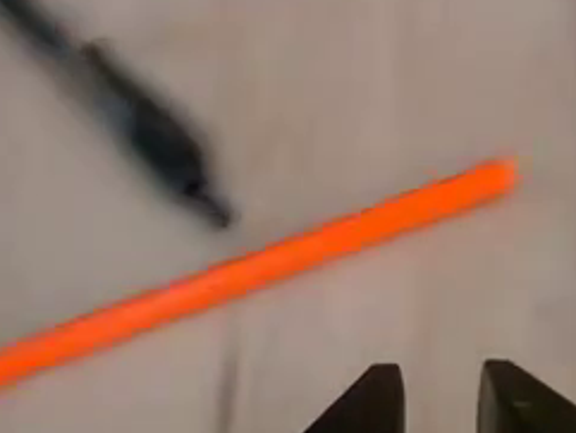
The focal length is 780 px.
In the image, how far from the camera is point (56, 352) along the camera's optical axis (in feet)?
0.584

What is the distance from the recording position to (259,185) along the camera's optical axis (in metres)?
0.178

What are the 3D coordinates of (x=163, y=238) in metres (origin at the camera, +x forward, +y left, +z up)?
(0.180, 0.028, -0.005)

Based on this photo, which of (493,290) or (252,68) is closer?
(493,290)

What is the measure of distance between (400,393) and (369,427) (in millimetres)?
13

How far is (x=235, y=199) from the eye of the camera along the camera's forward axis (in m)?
0.178

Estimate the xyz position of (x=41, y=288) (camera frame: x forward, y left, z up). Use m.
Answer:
(0.184, 0.056, -0.017)

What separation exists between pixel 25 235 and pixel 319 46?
81mm

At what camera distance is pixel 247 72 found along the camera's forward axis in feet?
0.604

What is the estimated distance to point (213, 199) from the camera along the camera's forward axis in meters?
0.177

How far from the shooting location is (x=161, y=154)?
0.179 metres

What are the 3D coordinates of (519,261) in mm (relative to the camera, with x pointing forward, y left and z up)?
(163, -50, -10)

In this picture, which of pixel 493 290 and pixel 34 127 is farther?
pixel 34 127

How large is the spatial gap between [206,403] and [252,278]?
0.029 m

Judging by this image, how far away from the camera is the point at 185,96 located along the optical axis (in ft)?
0.610

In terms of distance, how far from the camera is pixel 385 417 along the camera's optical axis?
3.28 inches

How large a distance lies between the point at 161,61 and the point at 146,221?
0.126 ft

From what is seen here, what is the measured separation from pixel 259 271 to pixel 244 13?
6.2 centimetres

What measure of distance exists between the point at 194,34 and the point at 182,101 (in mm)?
17

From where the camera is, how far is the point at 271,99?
182mm
